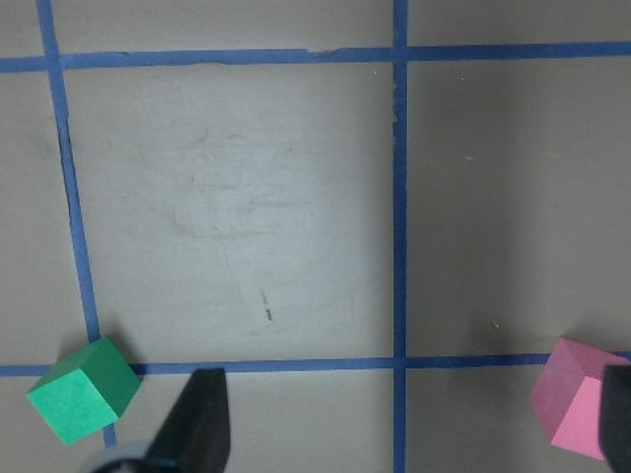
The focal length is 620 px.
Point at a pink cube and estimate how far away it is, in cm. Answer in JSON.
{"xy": [568, 388], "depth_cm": 45.1}
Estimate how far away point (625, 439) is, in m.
0.130
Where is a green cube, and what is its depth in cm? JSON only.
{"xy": [88, 388], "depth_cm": 44.3}
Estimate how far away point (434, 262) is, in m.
0.468
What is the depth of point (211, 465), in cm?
13.0
